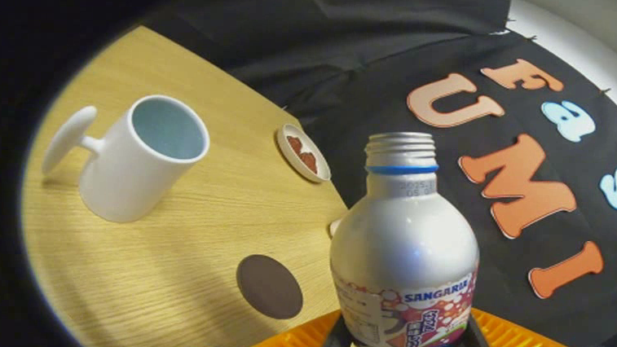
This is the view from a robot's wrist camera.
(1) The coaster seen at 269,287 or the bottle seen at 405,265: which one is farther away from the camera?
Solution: the coaster
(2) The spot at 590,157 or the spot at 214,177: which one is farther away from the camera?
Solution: the spot at 590,157
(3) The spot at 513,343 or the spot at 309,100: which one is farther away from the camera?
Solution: the spot at 309,100
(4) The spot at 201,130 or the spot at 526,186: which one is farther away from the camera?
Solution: the spot at 526,186
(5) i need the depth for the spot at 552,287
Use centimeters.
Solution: 46.5 centimeters
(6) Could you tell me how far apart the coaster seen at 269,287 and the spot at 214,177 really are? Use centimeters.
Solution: 17.1 centimeters
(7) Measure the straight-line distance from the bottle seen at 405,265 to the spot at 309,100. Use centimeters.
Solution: 95.5 centimeters
